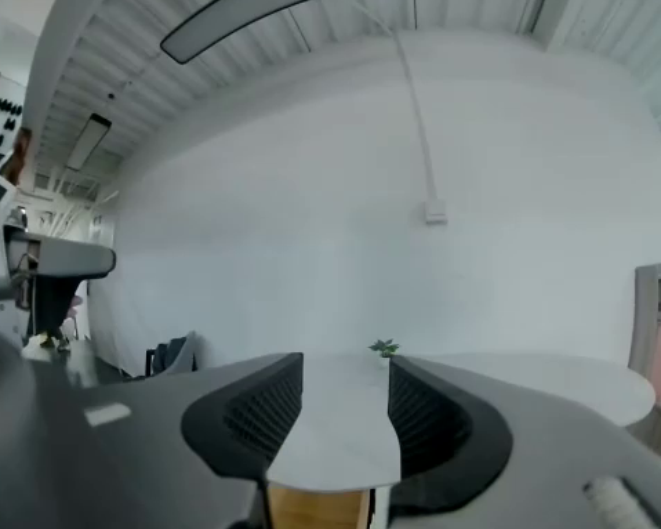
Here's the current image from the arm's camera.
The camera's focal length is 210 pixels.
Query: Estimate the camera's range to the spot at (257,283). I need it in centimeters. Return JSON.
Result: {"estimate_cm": 98.2}
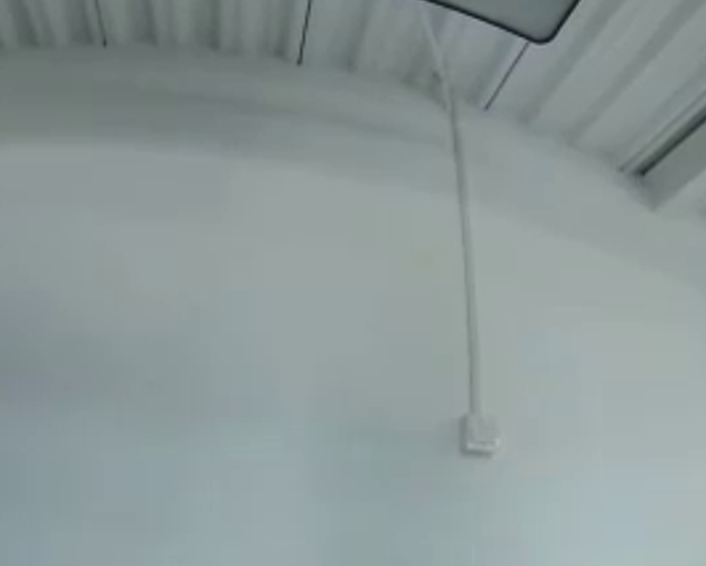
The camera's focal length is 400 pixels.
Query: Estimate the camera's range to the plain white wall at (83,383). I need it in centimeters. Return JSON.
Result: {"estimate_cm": 72.5}
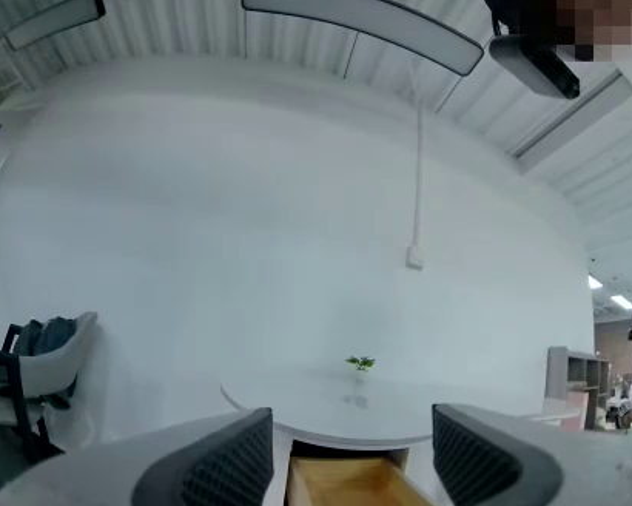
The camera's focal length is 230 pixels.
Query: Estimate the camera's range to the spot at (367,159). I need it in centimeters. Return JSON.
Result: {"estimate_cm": 118.5}
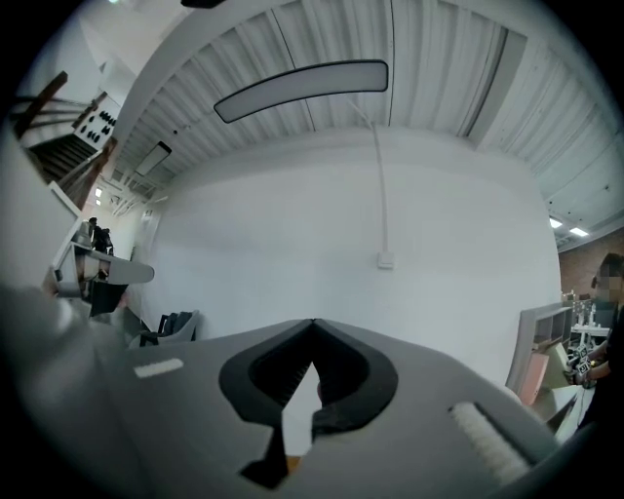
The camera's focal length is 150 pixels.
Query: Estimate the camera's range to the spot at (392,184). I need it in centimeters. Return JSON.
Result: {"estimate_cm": 86.9}
